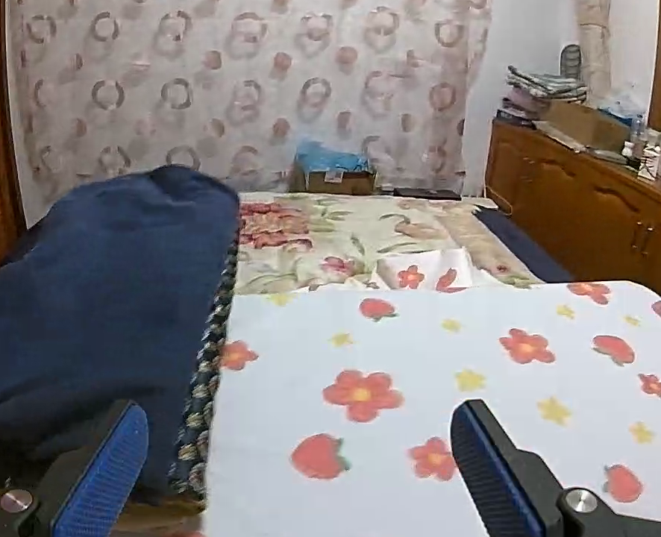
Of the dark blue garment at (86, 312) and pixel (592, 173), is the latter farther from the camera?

yes

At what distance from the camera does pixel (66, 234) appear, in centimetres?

28.1 cm

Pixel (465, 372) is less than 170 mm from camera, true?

no

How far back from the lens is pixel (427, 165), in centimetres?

216.6 cm

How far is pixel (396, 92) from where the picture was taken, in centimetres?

199.4 cm

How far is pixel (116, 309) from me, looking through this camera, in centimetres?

24.4 cm

